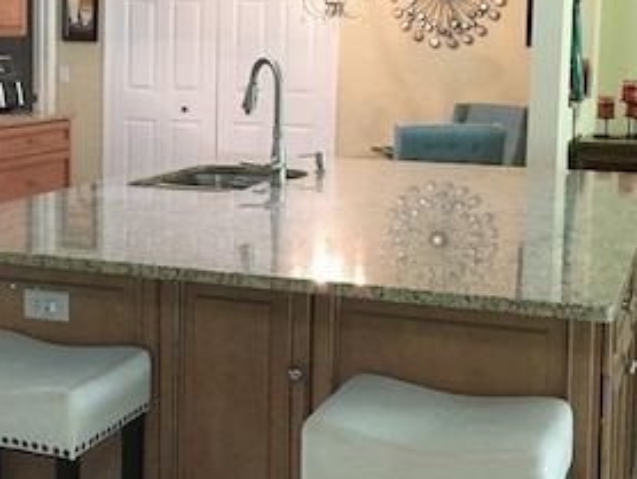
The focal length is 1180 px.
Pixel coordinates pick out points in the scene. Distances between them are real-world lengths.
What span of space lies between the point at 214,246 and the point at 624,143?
363 cm

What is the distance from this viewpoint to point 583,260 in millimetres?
2607

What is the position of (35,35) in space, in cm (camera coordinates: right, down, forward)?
(-183, -132, 747)

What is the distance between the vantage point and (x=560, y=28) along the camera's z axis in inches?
195

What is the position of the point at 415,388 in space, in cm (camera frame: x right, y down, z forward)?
(19, 30, 248)

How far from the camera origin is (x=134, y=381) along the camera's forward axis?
2550mm

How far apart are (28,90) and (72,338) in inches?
193

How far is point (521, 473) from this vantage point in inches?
84.5

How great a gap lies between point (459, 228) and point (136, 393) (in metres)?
0.91

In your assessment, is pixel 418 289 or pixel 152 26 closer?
pixel 418 289

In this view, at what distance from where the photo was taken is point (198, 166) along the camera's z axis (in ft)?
13.1

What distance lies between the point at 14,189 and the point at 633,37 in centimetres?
350

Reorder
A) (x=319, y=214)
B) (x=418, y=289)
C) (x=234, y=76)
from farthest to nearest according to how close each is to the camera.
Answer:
(x=234, y=76) > (x=319, y=214) > (x=418, y=289)

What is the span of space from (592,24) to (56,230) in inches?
169

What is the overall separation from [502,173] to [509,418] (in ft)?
6.58

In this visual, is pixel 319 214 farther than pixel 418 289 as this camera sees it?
Yes

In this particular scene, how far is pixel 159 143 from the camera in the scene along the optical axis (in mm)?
7559

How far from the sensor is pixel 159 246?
8.42 ft

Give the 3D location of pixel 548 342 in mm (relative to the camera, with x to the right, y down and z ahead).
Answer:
(451, 201, 2467)

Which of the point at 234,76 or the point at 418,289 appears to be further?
the point at 234,76

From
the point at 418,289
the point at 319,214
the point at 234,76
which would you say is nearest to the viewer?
the point at 418,289

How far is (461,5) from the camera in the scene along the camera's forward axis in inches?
272

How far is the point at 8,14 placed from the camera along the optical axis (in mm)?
6385
